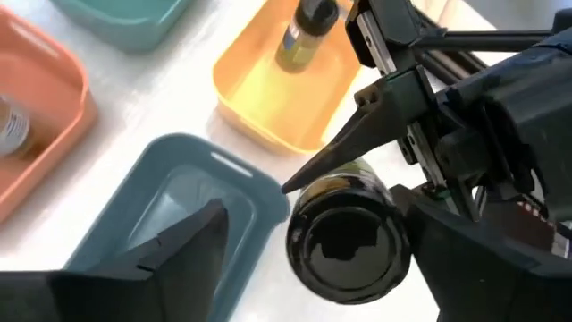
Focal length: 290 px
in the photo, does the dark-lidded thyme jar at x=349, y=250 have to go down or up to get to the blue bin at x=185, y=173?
up
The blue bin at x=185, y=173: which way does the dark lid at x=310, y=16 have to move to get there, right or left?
left
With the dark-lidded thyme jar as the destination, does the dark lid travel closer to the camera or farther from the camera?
closer
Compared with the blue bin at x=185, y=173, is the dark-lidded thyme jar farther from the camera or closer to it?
closer
